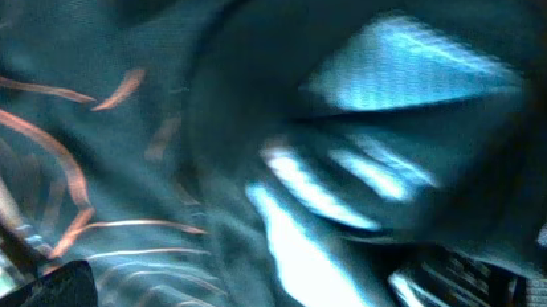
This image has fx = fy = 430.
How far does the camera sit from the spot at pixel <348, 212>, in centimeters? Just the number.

7.2

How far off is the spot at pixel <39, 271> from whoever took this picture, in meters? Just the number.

0.572

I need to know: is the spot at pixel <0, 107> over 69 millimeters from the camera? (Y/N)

Y.

